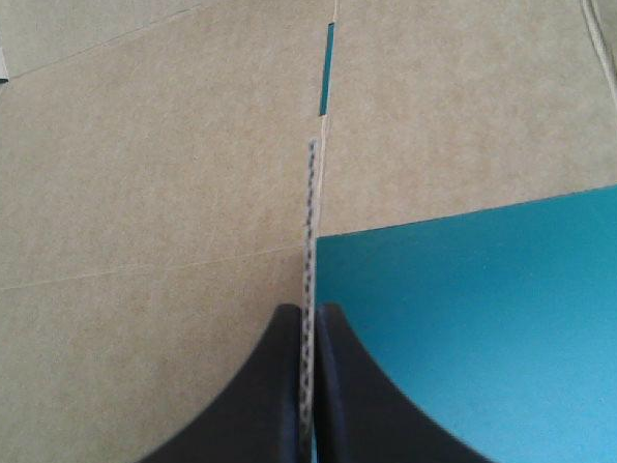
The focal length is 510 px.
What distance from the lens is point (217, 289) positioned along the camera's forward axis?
13.76 inches

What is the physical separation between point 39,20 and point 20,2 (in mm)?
31

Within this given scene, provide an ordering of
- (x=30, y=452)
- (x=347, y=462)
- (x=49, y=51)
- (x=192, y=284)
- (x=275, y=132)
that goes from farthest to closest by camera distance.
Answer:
(x=49, y=51) > (x=275, y=132) > (x=192, y=284) > (x=30, y=452) > (x=347, y=462)

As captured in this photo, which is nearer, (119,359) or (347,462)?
(347,462)

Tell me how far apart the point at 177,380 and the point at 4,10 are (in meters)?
0.45

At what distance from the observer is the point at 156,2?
48.6 centimetres

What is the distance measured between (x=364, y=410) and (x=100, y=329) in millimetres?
295

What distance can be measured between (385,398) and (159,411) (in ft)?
0.86

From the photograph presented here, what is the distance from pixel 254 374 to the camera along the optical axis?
88 mm

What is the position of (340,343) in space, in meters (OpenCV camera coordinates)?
(0.006, 0.021, 0.099)

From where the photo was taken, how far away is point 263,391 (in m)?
0.08

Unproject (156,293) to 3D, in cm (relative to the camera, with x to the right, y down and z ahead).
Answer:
(-10.2, 4.2, 34.6)

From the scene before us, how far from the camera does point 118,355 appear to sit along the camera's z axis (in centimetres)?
32.5

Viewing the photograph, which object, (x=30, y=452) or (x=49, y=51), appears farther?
(x=49, y=51)

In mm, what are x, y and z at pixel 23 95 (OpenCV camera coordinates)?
(-256, -122, 454)

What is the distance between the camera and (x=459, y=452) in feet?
0.22

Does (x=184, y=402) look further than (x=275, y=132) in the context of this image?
No

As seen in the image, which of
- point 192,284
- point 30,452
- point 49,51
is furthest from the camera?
point 49,51

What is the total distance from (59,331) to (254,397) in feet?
0.97

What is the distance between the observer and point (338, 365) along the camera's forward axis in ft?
0.30

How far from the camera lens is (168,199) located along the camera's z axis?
1.258 ft

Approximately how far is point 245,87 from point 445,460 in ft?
1.35

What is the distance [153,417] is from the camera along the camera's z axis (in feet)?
1.01
